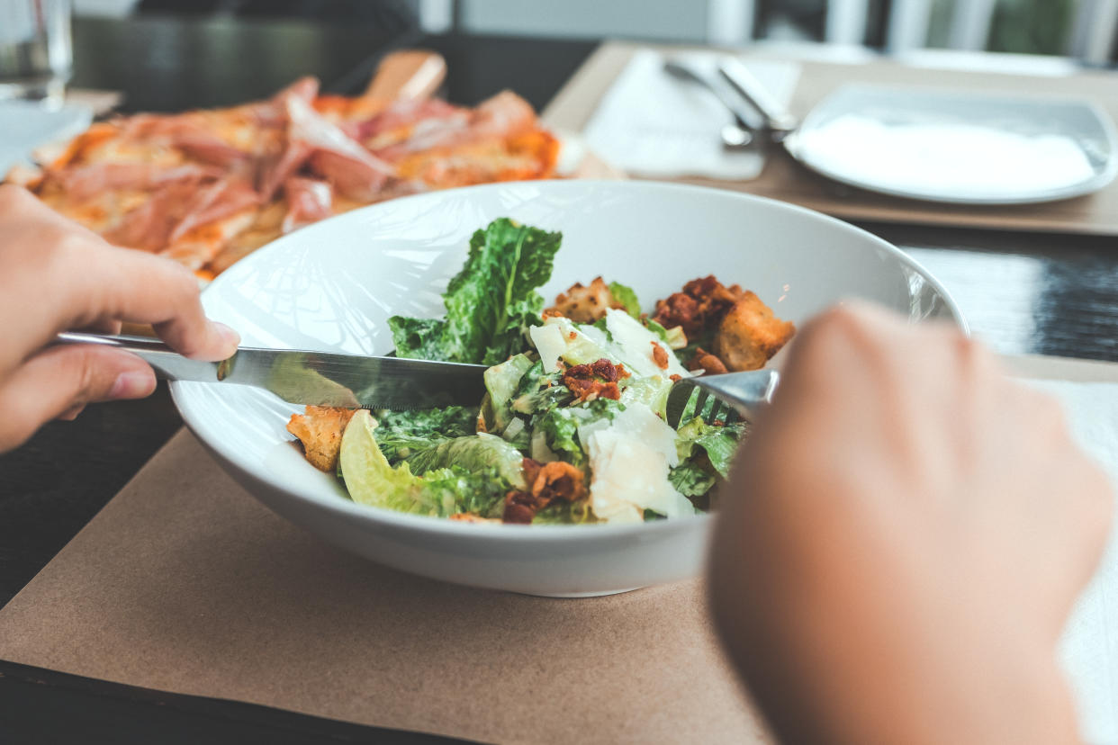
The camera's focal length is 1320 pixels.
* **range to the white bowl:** 54.1cm
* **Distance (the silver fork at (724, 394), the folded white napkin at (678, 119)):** 51.9cm
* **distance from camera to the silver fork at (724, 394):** 40.7cm
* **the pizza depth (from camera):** 71.4cm
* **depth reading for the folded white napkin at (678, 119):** 89.4cm
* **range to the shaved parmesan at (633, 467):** 40.8cm
